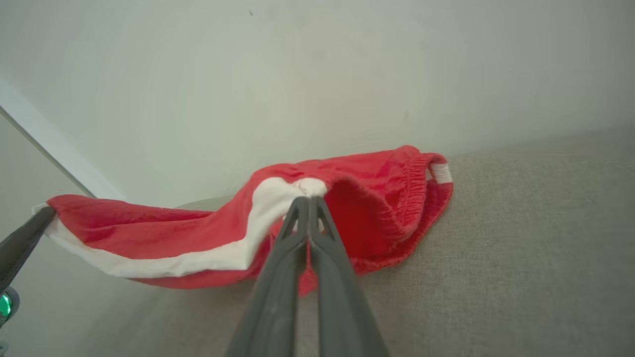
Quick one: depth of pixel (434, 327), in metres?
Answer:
0.12 m
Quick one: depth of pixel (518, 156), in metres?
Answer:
0.19 m
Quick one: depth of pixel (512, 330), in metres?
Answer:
0.11 m
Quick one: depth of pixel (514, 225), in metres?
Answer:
0.14 m
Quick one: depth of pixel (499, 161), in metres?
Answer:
0.19 m
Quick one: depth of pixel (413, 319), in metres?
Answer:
0.13 m
